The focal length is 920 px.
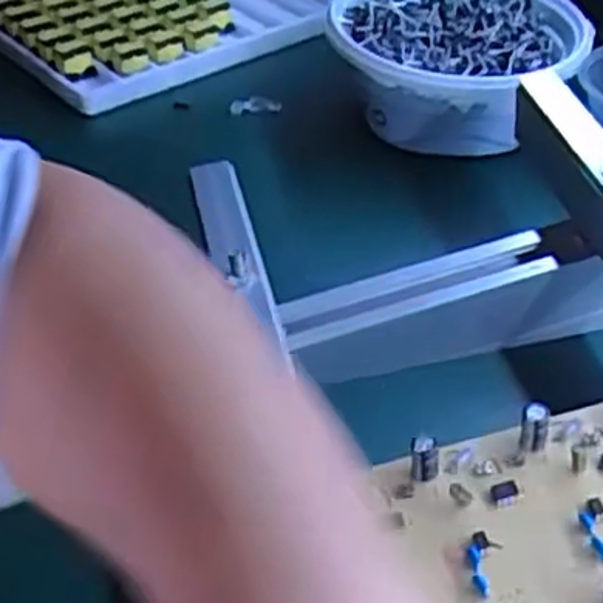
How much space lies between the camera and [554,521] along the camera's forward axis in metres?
0.314

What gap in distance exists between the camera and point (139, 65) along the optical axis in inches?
27.08

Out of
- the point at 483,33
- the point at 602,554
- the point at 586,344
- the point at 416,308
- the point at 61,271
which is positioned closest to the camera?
the point at 61,271

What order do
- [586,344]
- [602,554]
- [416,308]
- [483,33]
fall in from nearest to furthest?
[602,554]
[416,308]
[586,344]
[483,33]

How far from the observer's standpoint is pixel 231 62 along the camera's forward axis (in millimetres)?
713

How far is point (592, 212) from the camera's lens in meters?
0.454

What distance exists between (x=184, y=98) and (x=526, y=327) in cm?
33.9

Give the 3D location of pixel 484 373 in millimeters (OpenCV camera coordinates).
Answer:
(102, 40, 504)

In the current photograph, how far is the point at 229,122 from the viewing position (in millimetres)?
687

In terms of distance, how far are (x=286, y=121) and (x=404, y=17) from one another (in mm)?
112

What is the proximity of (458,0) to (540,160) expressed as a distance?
19.2 centimetres

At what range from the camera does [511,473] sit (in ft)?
1.089

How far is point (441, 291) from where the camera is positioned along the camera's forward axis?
1.536 ft

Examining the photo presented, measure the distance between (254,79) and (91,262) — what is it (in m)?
0.469

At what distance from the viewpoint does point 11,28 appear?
2.365ft

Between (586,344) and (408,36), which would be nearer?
(586,344)

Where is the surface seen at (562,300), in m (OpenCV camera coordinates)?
(0.137, 0.000, 0.476)

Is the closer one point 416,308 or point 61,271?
point 61,271

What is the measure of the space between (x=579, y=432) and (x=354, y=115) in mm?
357

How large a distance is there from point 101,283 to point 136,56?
0.474m

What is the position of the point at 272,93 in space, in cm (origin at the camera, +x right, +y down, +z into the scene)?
(-2.0, -15.1, 68.1)

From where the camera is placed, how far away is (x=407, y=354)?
474mm
